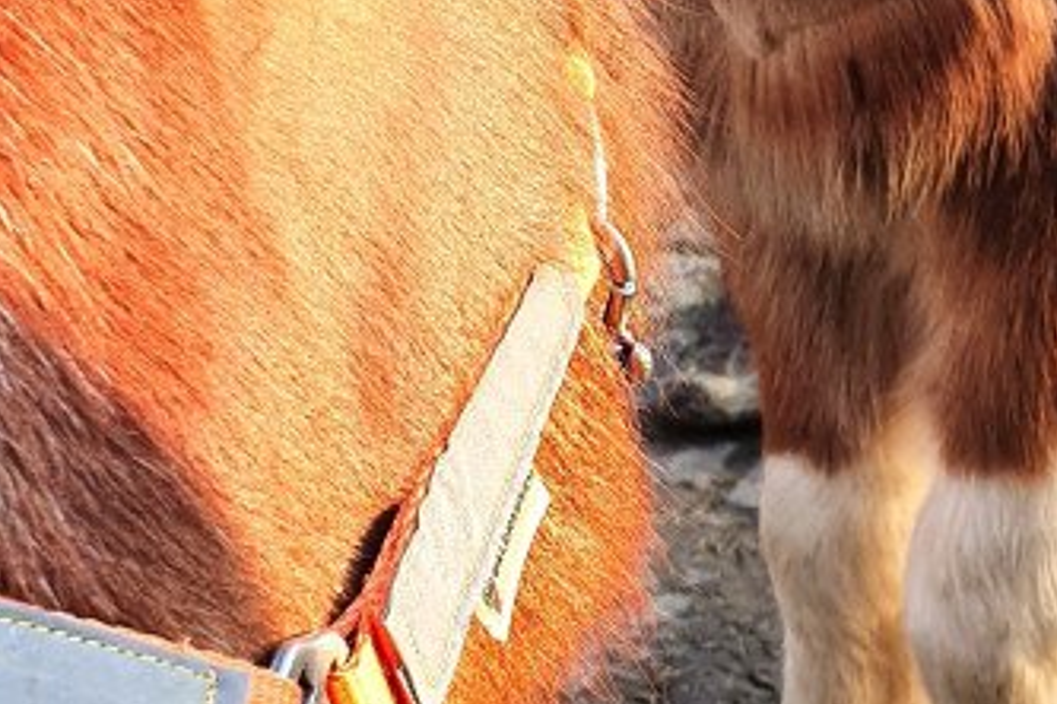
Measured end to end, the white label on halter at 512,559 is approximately 1.5 inches.
